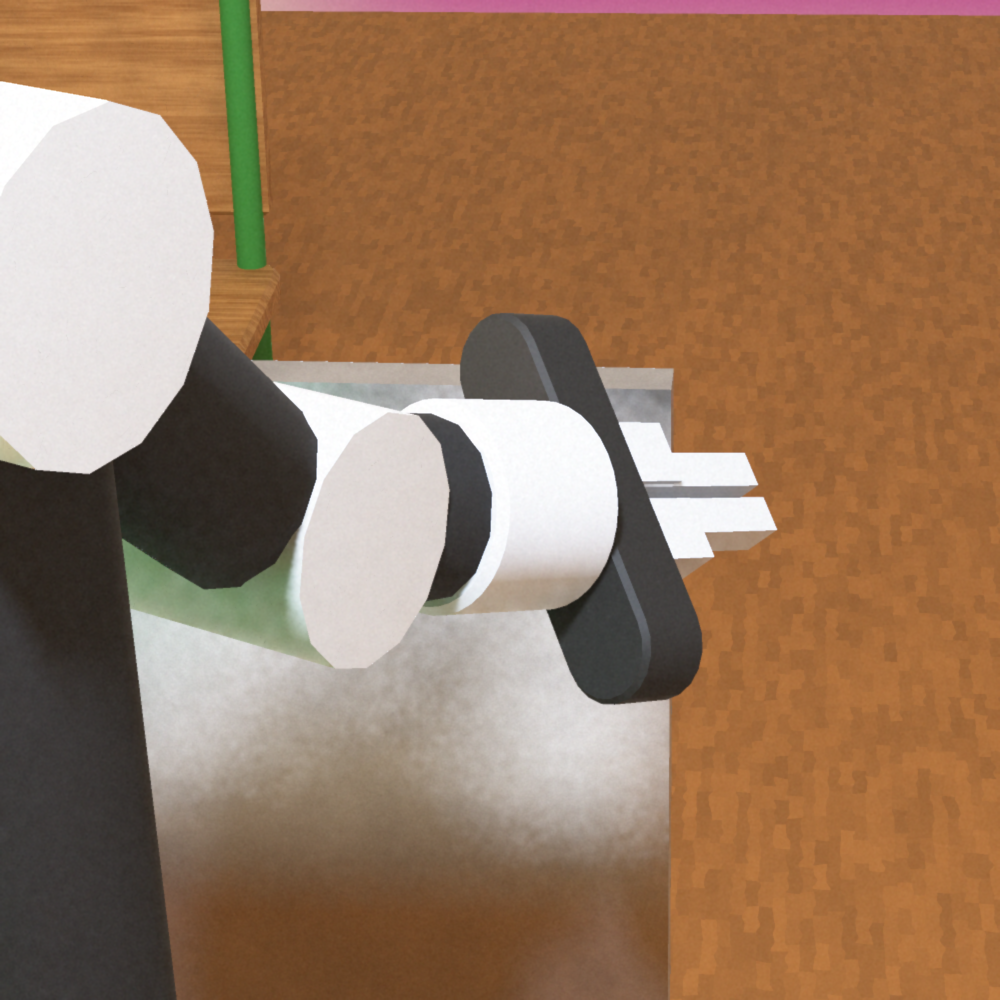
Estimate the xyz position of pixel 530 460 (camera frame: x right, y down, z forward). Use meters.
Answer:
(0.010, -0.013, 0.870)

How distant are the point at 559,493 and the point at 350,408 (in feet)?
0.322

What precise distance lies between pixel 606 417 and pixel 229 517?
0.750ft

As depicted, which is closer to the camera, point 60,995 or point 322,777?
point 60,995

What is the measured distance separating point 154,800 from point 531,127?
339.4cm

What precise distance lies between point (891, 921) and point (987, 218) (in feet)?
5.996

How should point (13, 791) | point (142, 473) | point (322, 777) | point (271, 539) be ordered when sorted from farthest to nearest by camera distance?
point (322, 777) > point (271, 539) > point (142, 473) > point (13, 791)

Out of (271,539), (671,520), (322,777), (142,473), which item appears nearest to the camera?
(142,473)

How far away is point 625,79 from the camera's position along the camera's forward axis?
4632 mm

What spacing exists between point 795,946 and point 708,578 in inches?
27.28

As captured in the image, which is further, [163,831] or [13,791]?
[163,831]

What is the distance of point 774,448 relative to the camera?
128.03 inches

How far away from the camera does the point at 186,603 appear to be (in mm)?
813

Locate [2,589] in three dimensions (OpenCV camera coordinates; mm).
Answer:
(-111, 20, 598)

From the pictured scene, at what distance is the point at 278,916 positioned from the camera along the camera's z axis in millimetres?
1113

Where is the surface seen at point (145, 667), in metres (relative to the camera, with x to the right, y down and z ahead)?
(-0.141, 0.066, 1.067)

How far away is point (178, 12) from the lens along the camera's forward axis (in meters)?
2.454

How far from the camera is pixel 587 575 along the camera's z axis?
0.896 meters

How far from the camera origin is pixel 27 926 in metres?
0.640

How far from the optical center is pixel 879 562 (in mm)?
2975

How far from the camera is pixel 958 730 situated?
264.6 centimetres

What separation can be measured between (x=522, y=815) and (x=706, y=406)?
231.7 centimetres

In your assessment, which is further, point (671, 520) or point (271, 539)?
point (671, 520)
